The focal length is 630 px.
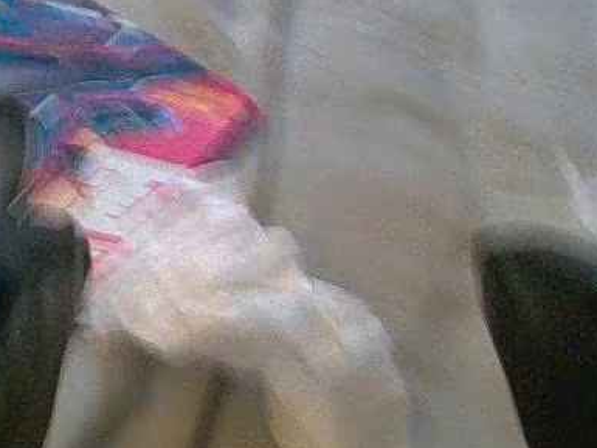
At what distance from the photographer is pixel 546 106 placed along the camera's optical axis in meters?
0.336

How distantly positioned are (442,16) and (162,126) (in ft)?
0.597

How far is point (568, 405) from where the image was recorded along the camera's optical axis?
7.7cm

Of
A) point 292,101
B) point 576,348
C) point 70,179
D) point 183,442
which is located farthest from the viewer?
point 292,101

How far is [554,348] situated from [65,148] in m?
0.214

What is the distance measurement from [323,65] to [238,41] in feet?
0.144

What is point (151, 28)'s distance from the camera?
29.9 cm

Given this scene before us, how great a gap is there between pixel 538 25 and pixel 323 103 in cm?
15.4

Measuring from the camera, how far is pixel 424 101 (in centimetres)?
31.9

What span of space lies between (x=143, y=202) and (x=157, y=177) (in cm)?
1.4

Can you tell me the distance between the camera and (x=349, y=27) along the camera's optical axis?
0.335 metres

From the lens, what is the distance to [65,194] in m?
0.236

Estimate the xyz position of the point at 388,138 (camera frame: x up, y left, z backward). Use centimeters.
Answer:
(4.0, -4.2, -30.0)

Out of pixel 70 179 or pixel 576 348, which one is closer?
pixel 576 348

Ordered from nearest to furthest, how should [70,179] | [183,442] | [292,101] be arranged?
[183,442]
[70,179]
[292,101]

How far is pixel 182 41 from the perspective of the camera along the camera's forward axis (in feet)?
0.985

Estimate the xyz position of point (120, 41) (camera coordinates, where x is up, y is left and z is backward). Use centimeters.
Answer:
(8.5, 8.3, -28.8)

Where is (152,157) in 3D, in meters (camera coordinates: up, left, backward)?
(0.027, 0.060, -0.255)

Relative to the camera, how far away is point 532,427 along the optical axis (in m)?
0.085

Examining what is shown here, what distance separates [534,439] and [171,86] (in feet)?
0.760

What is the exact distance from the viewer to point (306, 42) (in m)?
0.321
